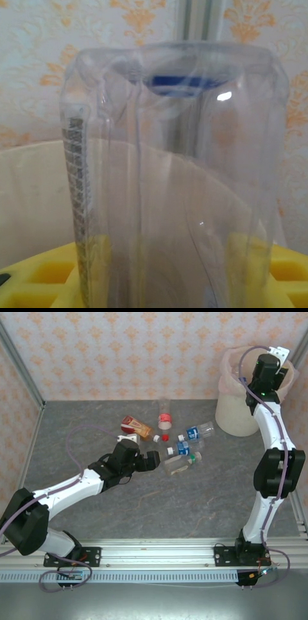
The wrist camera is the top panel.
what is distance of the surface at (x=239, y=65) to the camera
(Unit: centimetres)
About 23.9 centimetres.

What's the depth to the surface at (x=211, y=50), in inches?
About 9.9 inches.

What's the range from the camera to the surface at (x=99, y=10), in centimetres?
About 22.5 centimetres.

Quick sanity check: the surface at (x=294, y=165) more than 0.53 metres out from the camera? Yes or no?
No.

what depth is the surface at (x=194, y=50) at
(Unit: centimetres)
About 25.5 centimetres.

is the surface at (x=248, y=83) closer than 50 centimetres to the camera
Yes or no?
Yes.

